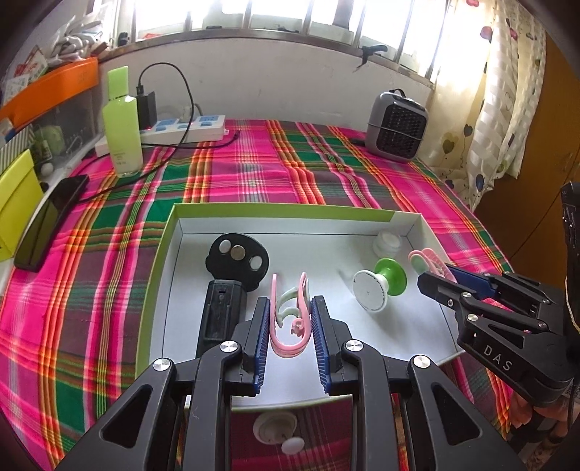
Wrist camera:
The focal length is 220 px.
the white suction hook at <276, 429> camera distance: 90 mm
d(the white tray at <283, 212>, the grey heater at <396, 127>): 316 mm
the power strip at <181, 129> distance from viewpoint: 300 mm
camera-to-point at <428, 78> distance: 452 mm
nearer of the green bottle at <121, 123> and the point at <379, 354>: The point at <379, 354>
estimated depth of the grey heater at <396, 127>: 335 mm
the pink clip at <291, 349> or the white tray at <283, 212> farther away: The white tray
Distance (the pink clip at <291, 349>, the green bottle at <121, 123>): 304 mm
